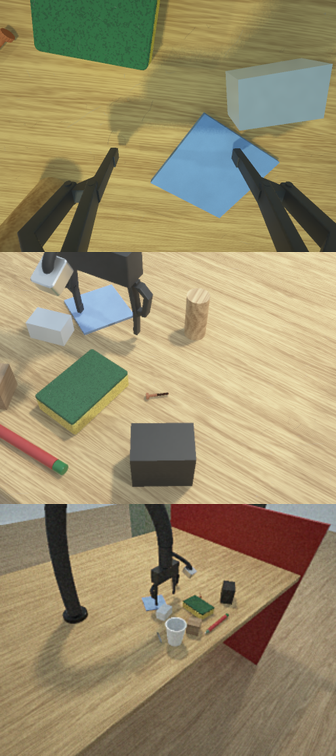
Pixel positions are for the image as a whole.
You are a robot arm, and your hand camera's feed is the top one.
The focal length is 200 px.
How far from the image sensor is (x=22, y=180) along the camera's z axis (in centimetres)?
21.1

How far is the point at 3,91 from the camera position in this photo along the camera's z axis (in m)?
0.17

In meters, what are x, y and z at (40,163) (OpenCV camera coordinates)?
(-0.129, 0.038, 0.201)

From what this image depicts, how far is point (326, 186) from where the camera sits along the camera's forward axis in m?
0.21

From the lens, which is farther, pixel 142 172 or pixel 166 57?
pixel 142 172

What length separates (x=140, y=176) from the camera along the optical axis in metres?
0.21

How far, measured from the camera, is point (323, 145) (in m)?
0.19

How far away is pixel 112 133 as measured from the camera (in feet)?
0.61

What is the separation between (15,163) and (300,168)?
288 mm

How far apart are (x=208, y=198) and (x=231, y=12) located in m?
0.17

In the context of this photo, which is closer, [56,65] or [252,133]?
[56,65]

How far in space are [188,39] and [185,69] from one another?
0.072ft

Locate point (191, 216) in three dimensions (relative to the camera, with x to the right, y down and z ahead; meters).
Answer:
(0.027, 0.105, 0.230)

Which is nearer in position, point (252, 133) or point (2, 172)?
point (252, 133)

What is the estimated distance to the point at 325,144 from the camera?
0.616ft

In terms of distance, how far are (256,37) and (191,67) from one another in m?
0.05

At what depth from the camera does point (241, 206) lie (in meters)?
0.22
